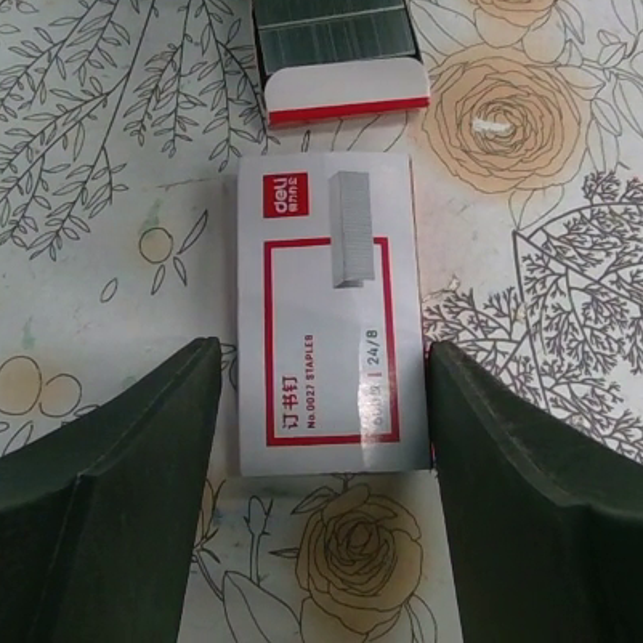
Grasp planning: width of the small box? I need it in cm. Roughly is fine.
4 cm

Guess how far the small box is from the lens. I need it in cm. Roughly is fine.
14 cm

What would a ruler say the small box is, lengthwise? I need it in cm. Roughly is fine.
7 cm

